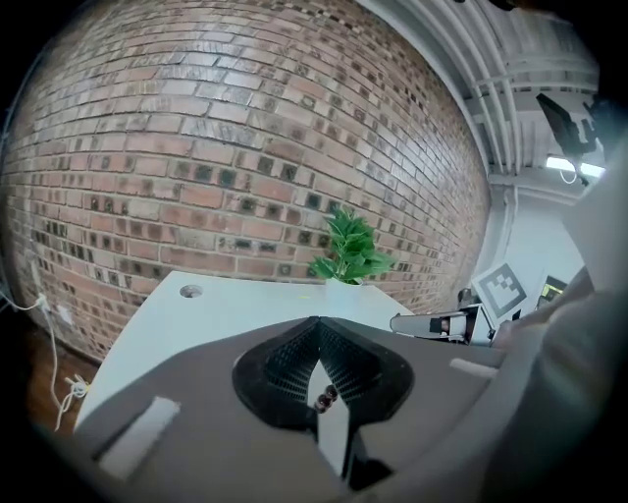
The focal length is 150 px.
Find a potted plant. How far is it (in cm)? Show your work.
Position in the image: (354, 259)
Endpoints: (315, 273), (373, 233)
Apparent size = √((373 − 315)² + (273 − 233)²) = 70 px
Real size ≈ 18.9 cm
Distance from the camera = focal length × real size / apparent size = 150 × 18.9 / 70 = 40.5 cm
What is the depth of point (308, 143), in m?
0.394
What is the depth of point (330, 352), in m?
0.089
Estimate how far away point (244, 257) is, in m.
0.422
